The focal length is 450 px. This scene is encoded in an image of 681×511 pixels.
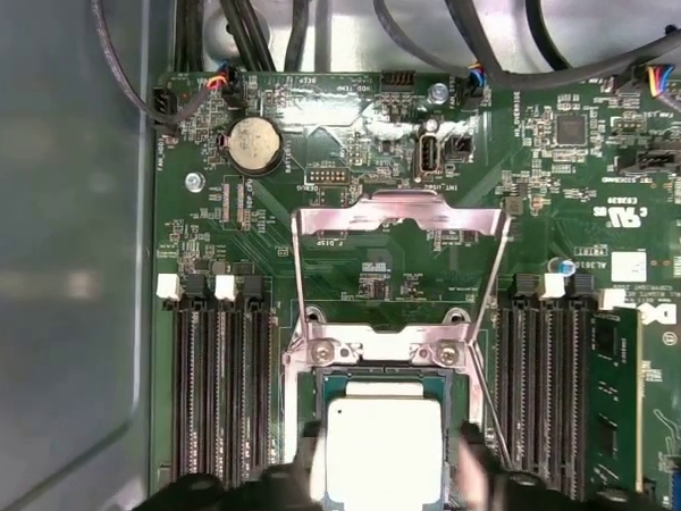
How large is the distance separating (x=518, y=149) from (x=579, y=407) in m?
0.10

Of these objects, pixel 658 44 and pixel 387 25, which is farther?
pixel 658 44

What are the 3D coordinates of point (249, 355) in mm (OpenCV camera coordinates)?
(-35, 38, 171)

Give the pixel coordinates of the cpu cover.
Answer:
(397, 218)

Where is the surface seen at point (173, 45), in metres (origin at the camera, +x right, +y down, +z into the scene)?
(-0.071, -0.089, 0.190)

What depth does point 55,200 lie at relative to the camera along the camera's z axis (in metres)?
0.12

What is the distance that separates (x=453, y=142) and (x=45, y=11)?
0.13 meters

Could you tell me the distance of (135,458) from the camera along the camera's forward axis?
16.3 cm

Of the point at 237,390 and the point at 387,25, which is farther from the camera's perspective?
the point at 237,390

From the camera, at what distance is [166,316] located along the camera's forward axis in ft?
0.56

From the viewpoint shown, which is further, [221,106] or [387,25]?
[221,106]

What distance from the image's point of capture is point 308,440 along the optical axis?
0.14m

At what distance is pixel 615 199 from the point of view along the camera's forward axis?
17.4cm

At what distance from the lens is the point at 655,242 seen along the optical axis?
0.17 meters

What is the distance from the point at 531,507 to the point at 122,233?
0.15 metres

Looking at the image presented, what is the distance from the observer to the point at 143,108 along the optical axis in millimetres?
153

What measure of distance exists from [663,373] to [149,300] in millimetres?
200

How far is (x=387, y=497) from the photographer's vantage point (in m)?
0.16
